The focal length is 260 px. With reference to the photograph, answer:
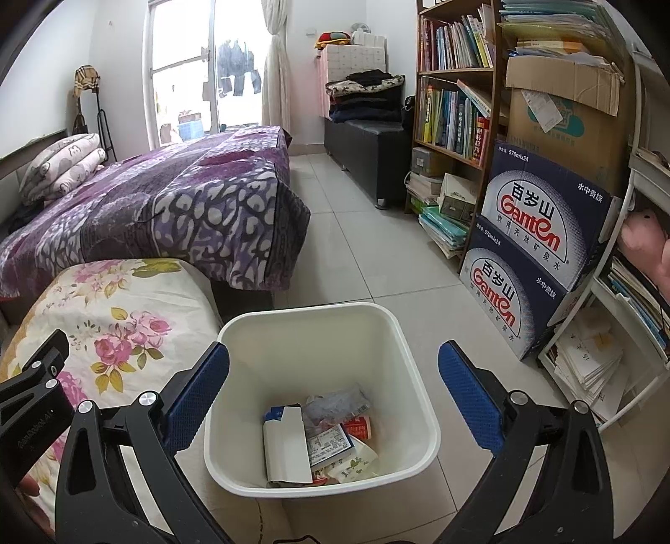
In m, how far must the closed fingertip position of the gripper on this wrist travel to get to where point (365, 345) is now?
0.239

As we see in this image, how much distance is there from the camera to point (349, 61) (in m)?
1.426

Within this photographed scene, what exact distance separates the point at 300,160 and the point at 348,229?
4.430ft

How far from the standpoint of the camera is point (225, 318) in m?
0.650

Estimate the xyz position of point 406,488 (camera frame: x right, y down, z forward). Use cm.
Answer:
(12.8, 38.3, 32.8)

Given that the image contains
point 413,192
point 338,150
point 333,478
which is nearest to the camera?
point 333,478

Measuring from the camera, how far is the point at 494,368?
51.9 cm

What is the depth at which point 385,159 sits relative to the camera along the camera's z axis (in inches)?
40.48

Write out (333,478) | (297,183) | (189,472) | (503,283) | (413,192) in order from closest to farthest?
(189,472) → (333,478) → (503,283) → (413,192) → (297,183)

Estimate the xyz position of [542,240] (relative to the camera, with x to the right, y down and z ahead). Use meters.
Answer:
(0.473, -0.075, 0.447)

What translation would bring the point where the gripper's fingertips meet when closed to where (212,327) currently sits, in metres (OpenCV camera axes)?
(-0.168, 0.037, 0.189)

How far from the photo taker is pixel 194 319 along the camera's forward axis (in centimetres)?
33.0

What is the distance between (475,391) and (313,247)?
2.919 feet

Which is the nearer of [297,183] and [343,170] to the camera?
[297,183]

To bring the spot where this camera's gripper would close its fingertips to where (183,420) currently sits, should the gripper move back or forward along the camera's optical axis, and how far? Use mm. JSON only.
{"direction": "back", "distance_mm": 66}

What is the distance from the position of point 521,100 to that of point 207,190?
0.770 metres

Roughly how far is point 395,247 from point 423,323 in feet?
1.220

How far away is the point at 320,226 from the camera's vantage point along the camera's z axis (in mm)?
1079

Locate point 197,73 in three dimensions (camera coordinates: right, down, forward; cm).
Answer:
(-133.2, -192.9, 165.3)

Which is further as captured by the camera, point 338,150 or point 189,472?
point 338,150

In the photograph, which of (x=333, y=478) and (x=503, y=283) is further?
(x=503, y=283)

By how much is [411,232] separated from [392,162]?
0.321 meters

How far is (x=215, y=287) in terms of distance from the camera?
0.604 meters

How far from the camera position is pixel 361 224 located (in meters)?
1.095

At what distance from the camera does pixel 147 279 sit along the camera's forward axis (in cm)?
37.9

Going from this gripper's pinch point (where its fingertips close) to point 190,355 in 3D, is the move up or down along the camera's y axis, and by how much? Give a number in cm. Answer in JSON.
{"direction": "down", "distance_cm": 6.3}

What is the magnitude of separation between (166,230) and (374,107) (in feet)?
5.041
